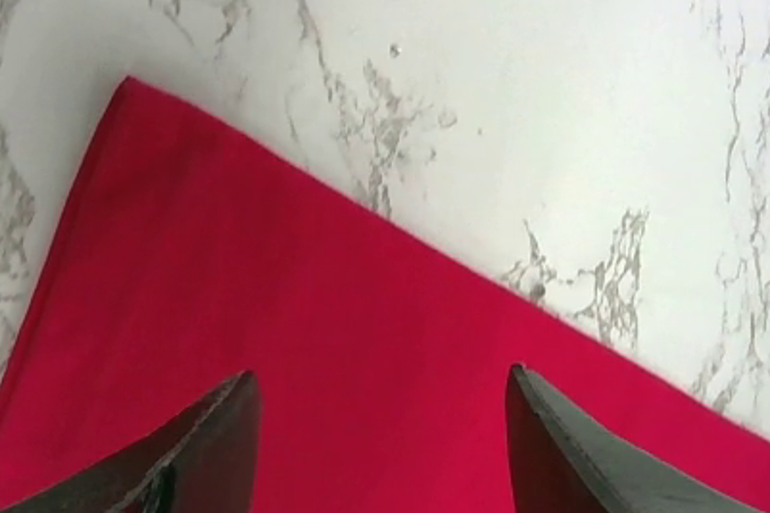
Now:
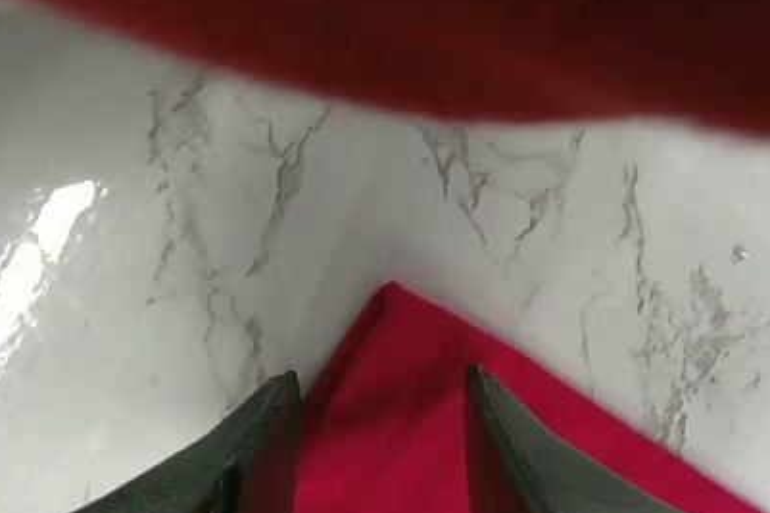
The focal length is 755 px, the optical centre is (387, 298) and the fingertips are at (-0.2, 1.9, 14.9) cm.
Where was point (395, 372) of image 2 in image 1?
[140, 159]
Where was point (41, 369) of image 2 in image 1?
out of view
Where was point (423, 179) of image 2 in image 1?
out of view
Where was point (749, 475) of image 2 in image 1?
[448, 235]
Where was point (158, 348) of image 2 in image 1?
out of view
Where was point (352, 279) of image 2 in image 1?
[83, 75]
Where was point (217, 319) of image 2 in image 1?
out of view
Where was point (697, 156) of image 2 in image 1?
out of view
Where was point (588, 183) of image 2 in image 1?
out of view
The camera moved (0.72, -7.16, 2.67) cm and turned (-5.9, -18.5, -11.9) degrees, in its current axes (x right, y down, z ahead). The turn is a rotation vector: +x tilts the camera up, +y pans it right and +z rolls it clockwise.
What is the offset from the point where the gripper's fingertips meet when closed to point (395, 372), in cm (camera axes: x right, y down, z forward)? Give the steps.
Same point in image 1: (140, 159)
Lens distortion: small
With the camera's turn undone = (140, 159) rotated by (5.9, 18.5, 11.9) degrees = (428, 62)
Parallax in y = 62 − 372 = -310 px
Pixels from centre = 62 − 298 = -236 px
Depth = (focal length × move down − pixels from centre × move ahead) ÷ parallax = (755 × (-7.16) − (-236) × 2.67) ÷ (-310) = (-5405.8 − (-630.12)) ÷ (-310) = -4775.68 ÷ (-310) = 15.4 cm
Right of the camera = (x − centre x) × depth ÷ focal length = (395 − 387) × 15.4 ÷ 755 = 0.2 cm
Down from the camera = (y − centre y) × depth ÷ focal length = (372 − 298) × 15.4 ÷ 755 = 1.5 cm
Offset = (right, down, depth) − fingertips = (0.2, 1.5, 15.4) − (-0.2, 1.9, 14.9) = (0.4, -0.4, 0.5) cm
Would the fingertips close on that exact spot? maybe
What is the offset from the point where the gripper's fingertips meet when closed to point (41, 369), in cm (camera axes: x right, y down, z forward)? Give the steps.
Same point in image 1: out of view, so can't triangulate
Depth ≈ 14.4 cm
Right of the camera = (x − centre x) × depth ÷ focal length = (41 − 387) × 14.4 ÷ 755 = -6.6 cm
Down from the camera = (y − centre y) × depth ÷ focal length = (369 − 298) × 14.4 ÷ 755 = 1.4 cm
Offset = (right, down, depth) − fingertips = (-6.6, 1.4, 14.4) − (-0.2, 1.9, 14.9) = (-6.4, -0.5, -0.5) cm
Would the fingertips close on that exact spot? no
